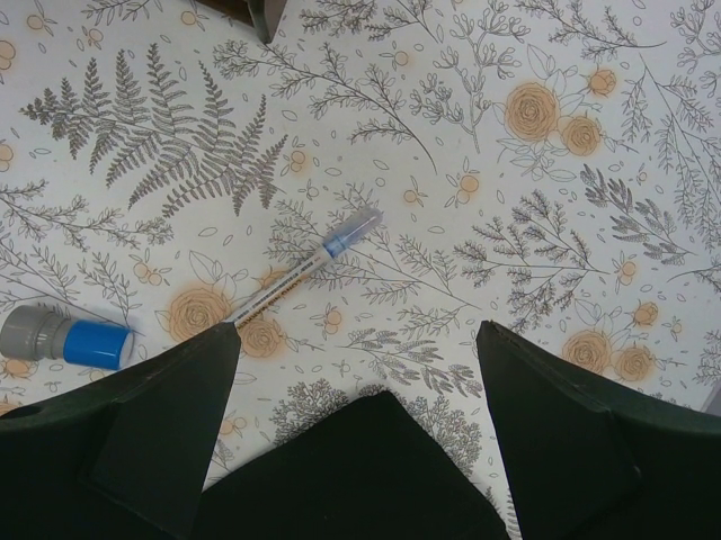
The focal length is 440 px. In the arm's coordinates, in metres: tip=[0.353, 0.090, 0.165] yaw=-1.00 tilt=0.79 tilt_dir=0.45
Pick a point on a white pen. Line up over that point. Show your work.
White pen: pixel (366, 218)
Going straight down, the gripper lands at: (332, 284)
Error right in the image ≈ 0.024 m
Error up in the image ≈ 0.044 m
Image right, in the arm's axes = (cos(yaw), sin(yaw)) = (cos(-1.00), sin(-1.00)) = (0.540, -0.841)
Image up, in the arm's axes = (-sin(yaw), cos(yaw)) = (0.841, 0.540)
Move = error right · image right + error up · image up = 0.024 · (0.540, -0.841) + 0.044 · (0.841, 0.540) = (0.050, 0.004) m
Goal = tip + move = (0.353, 0.090) + (0.050, 0.004) = (0.403, 0.094) m
Distance to move = √(0.050² + 0.004²) = 0.050 m
Lined up to begin with (within 0.02 m)? 0.050 ≥ 0.02, so no
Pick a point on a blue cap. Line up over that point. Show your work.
Blue cap: pixel (94, 343)
Going straight down, the gripper lands at: (332, 284)
Error right in the image ≈ -0.143 m
Error up in the image ≈ -0.033 m
Image right, in the arm's axes = (cos(yaw), sin(yaw)) = (cos(-1.00), sin(-1.00)) = (0.540, -0.841)
Image up, in the arm's axes = (-sin(yaw), cos(yaw)) = (0.841, 0.540)
Move = error right · image right + error up · image up = -0.143 · (0.540, -0.841) + (-0.033) · (0.841, 0.540) = (-0.105, 0.102) m
Goal = tip + move = (0.353, 0.090) + (-0.105, 0.102) = (0.248, 0.192) m
Distance to move = √((-0.105)² + 0.102²) = 0.146 m
Lined up to begin with (within 0.02 m)? 0.146 ≥ 0.02, so no
